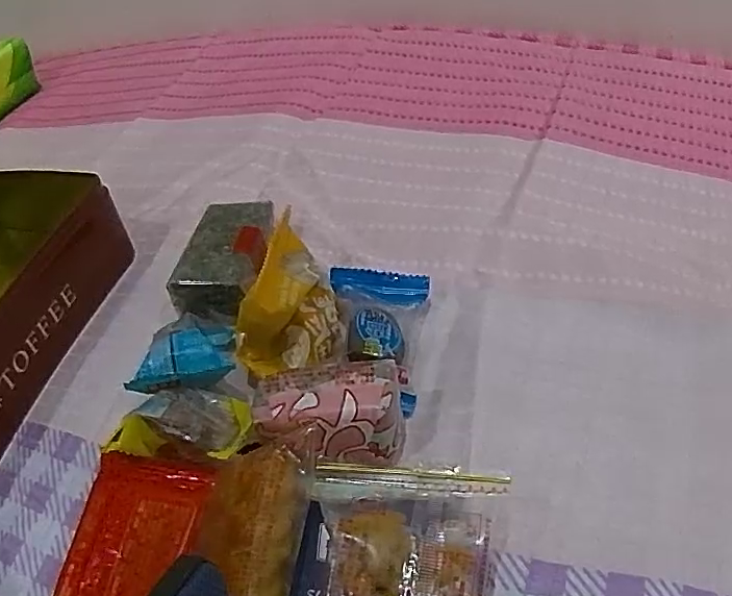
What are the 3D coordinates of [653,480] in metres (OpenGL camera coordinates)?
(0.102, -0.065, -0.206)

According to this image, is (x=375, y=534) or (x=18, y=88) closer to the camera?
(x=375, y=534)

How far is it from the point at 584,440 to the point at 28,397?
24.7cm

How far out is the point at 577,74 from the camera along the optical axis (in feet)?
1.283

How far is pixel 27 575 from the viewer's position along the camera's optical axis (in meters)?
0.213

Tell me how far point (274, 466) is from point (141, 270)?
0.547ft

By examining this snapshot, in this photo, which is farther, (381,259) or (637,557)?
(381,259)

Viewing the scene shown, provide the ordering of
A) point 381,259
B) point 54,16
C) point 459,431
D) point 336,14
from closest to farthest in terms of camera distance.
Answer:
point 459,431
point 381,259
point 336,14
point 54,16

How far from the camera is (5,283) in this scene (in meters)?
0.256

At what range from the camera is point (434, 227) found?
0.302 metres

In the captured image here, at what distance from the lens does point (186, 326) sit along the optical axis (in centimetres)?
26.0

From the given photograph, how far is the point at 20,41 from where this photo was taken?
1.764 ft

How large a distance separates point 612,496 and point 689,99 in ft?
0.903

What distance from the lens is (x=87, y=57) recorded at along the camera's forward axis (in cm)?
60.5

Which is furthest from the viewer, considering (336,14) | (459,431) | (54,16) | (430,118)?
(54,16)

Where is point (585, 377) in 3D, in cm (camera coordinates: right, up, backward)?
(8.6, -3.1, -24.0)

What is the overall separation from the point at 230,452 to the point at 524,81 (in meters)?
0.299

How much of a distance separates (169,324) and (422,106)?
0.212 meters

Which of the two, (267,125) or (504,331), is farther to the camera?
(267,125)

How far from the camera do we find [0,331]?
0.252 meters

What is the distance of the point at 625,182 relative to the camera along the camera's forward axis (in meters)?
0.305

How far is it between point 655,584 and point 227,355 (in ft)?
0.593

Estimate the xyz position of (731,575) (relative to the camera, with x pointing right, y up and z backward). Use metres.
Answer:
(0.121, -0.093, -0.174)
